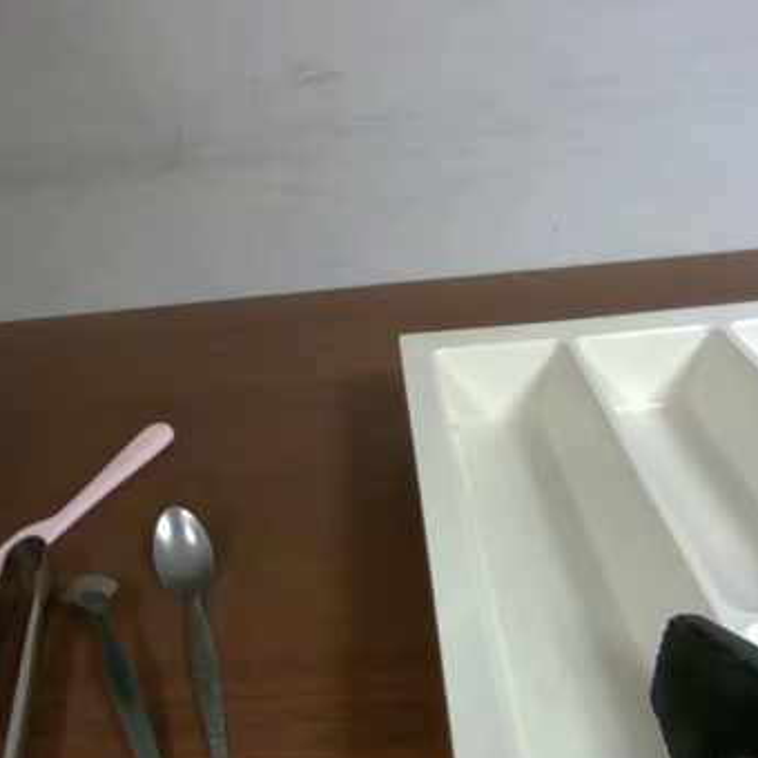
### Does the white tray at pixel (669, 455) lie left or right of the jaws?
right

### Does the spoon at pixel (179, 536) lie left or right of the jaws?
left

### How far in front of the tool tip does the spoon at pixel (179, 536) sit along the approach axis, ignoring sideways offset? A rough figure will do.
200 mm

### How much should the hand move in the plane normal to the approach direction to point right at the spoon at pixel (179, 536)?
left: 64 mm, then down: 128 mm

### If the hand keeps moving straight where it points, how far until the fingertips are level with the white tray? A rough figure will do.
260 mm

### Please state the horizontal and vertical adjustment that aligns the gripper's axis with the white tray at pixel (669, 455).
right: 185 mm, then down: 121 mm

